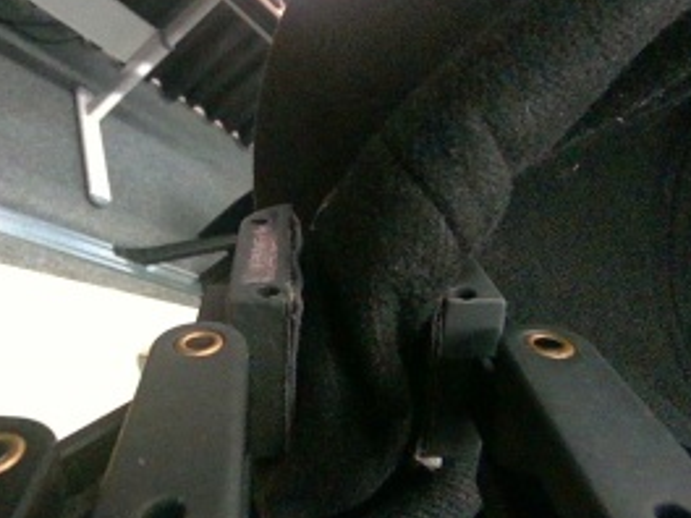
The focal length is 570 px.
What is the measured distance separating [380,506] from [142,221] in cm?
178.5

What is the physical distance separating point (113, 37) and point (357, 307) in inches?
71.60

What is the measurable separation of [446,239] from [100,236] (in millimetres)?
1619

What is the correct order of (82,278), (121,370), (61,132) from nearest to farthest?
(121,370), (82,278), (61,132)

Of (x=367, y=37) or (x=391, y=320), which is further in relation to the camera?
(x=367, y=37)

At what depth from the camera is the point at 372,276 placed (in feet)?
0.273

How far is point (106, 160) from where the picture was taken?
1.767m

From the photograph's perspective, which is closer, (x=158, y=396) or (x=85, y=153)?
(x=158, y=396)

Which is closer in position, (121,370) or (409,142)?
(409,142)

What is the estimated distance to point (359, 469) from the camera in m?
0.088

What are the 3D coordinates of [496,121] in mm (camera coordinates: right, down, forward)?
(22, -20, 84)

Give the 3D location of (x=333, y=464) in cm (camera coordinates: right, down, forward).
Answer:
(-0.2, 3.1, 8.8)

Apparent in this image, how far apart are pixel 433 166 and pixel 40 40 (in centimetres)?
213.2

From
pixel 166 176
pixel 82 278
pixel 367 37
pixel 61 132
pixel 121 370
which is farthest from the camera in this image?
pixel 166 176

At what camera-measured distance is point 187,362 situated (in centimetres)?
6.9

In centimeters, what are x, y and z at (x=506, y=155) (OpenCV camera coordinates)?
(2.3, -1.5, 8.4)

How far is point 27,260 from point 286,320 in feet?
4.669

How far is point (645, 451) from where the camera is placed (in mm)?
60

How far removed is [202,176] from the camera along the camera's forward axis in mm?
2270

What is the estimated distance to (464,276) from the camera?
8.8cm

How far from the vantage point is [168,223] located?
6.137ft

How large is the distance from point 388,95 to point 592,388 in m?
0.073

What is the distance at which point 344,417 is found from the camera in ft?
0.284
